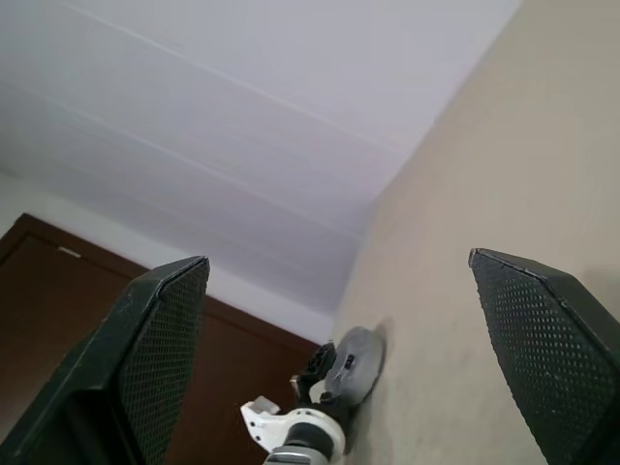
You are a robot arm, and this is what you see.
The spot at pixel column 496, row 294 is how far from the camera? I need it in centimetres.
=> 9.0 centimetres
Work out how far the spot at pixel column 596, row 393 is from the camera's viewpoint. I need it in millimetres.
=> 60 millimetres
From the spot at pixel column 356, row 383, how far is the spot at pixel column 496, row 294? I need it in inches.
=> 14.1 inches
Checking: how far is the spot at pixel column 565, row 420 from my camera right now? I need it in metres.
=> 0.065 metres
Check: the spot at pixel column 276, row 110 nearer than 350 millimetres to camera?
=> no
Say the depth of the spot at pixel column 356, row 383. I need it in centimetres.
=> 41.6 centimetres
